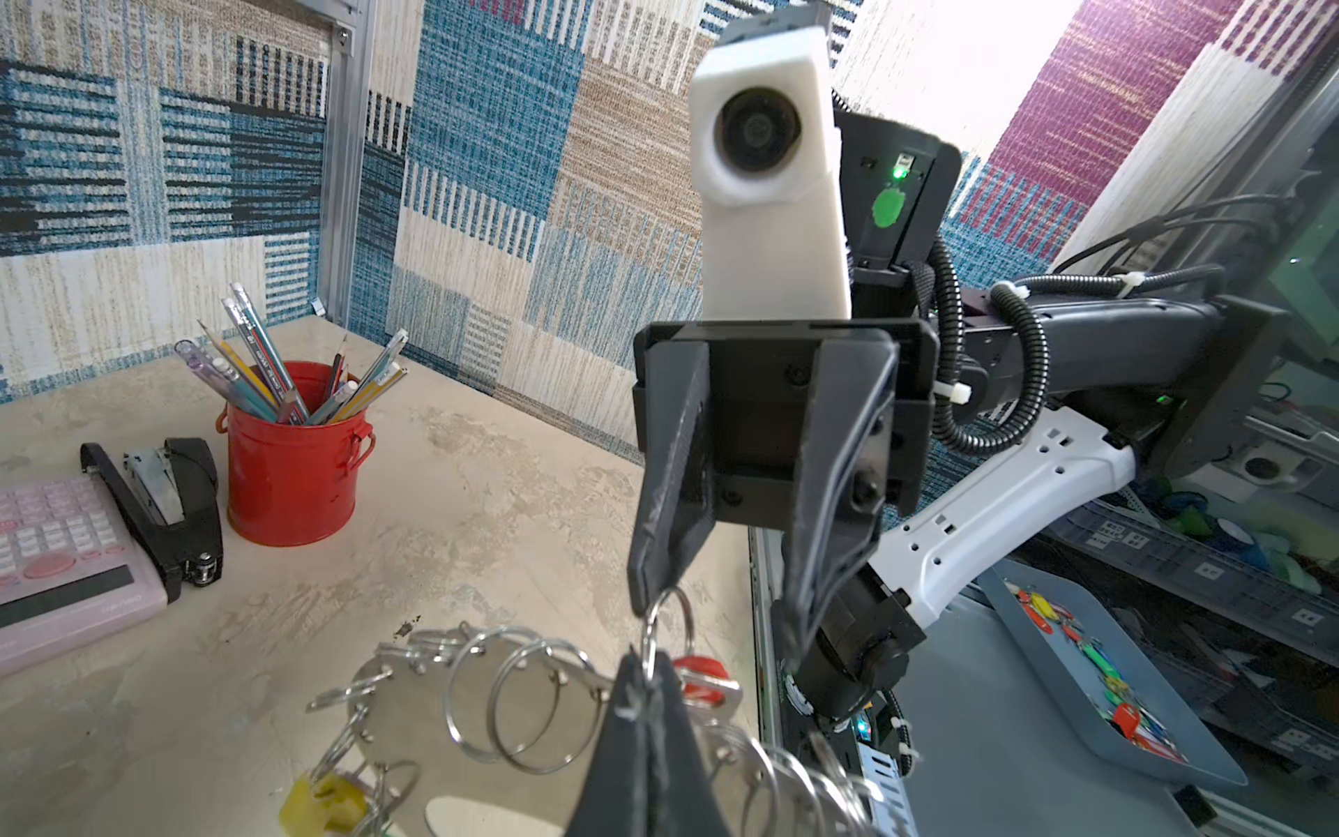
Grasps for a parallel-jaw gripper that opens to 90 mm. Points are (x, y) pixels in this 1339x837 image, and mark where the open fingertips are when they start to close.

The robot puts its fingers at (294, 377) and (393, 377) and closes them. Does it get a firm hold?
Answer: No

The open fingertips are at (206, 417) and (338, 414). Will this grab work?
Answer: No

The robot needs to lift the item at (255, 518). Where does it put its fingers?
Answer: [[284, 393], [417, 393]]

